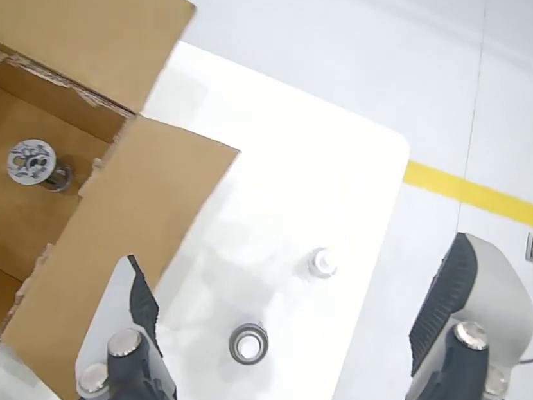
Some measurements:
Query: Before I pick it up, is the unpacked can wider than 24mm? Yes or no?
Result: yes
